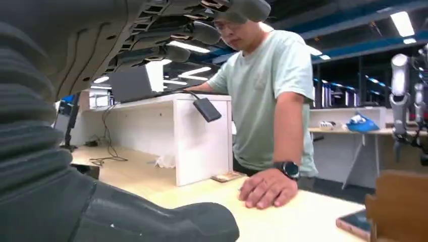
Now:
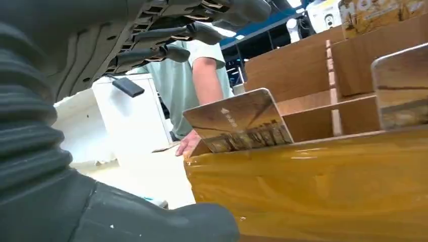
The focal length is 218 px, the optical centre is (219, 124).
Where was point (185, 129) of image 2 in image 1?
[247, 154]
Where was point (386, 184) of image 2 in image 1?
out of view
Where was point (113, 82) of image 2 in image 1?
[194, 102]
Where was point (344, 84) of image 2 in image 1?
out of view
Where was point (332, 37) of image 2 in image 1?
out of view
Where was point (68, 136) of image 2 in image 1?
[140, 127]
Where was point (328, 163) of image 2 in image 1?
out of view
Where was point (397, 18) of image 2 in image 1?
out of view
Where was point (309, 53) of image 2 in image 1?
out of view
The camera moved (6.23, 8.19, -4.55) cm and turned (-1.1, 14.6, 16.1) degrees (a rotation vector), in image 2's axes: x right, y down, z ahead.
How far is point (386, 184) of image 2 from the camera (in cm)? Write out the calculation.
In image 1: out of view, so can't triangulate
Estimated depth ≈ 9.7 cm
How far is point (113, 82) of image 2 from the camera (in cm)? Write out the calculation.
In image 1: (194, 102)
Lens distortion: small
With the camera's turn undone = (194, 102) rotated by (1.1, -14.6, -16.1) degrees = (129, 113)
Disparity in y = 113 - 82 = 31 px
Pixels from centre = 113 - 124 = -11 px
Depth = (focal length * move down - pixels from centre * move ahead) / disparity = (218 * 8.19 - (-11) * (-4.55)) / 31 = (1785.42 - 50.05) / 31 = 1735.37 / 31 = 56.0 cm
